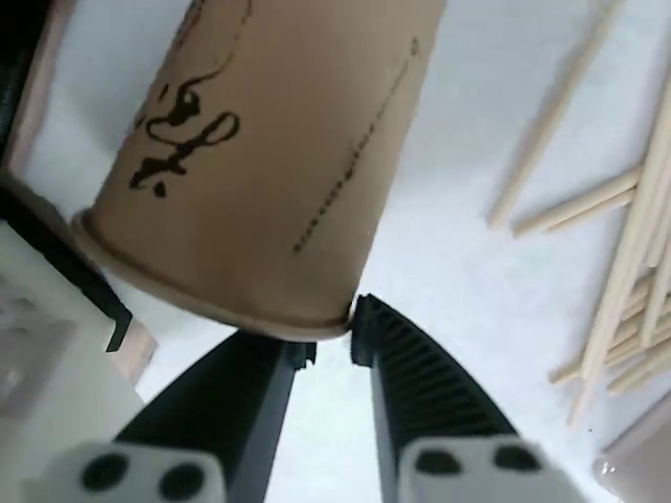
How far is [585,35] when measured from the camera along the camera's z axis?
0.513ft

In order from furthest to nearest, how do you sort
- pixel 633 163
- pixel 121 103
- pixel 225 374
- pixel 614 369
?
1. pixel 614 369
2. pixel 633 163
3. pixel 121 103
4. pixel 225 374

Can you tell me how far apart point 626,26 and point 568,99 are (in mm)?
29

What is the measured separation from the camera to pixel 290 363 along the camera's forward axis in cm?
12.0

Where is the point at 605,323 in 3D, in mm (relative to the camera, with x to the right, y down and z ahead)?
(113, 31, 205)

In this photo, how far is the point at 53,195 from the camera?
0.475ft

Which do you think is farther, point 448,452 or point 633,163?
point 633,163

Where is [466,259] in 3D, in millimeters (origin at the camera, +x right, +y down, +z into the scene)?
(47, 3, 183)

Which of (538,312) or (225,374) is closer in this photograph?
(225,374)

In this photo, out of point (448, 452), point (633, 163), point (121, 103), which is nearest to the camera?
point (448, 452)

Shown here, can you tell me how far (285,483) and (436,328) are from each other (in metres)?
0.098

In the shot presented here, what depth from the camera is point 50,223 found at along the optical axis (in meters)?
0.147

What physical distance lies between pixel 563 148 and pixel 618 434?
0.518ft

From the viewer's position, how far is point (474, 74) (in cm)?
15.5

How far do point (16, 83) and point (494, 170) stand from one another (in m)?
0.151

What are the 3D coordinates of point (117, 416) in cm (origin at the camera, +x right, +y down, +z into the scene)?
(-8.2, 6.0, 17.2)

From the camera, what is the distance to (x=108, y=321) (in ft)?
0.517

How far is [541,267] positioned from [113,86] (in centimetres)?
16.4

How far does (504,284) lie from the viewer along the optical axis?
191 millimetres

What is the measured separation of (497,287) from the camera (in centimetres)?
19.1

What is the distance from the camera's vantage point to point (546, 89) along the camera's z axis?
0.530ft

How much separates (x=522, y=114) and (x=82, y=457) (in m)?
0.158

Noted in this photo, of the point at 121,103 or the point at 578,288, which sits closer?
the point at 121,103
